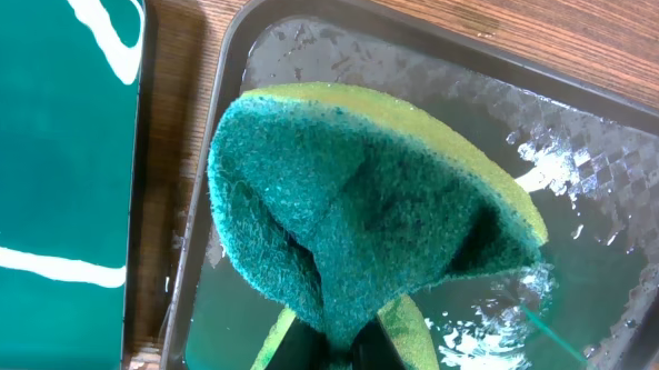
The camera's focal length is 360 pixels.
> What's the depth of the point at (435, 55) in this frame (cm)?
About 22.0 centimeters from the camera.
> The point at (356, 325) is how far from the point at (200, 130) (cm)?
It comes to 17.9 centimeters.
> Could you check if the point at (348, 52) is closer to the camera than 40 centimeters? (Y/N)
Y
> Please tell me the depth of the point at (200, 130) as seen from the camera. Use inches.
About 8.6 inches.
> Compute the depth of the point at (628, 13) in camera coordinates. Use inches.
About 9.2 inches.
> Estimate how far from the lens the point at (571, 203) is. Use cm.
About 26.5 centimeters.
